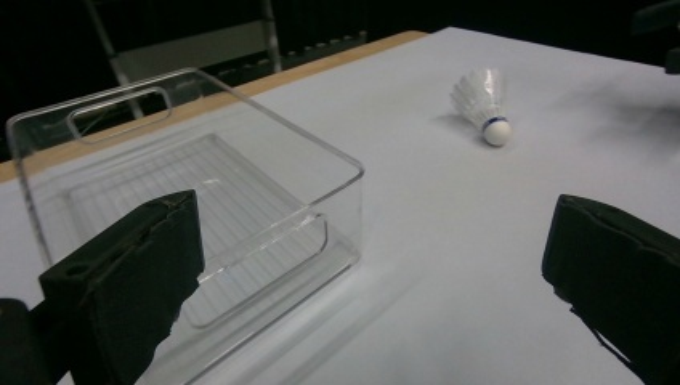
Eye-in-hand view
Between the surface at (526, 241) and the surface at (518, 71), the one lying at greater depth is the surface at (518, 71).
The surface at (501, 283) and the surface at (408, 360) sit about 0.086m from each other.
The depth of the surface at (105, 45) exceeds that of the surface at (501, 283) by 1.090m.
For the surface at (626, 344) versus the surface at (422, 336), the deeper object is the surface at (422, 336).
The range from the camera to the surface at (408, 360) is 0.195m.
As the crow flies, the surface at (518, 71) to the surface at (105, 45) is 1.471m.
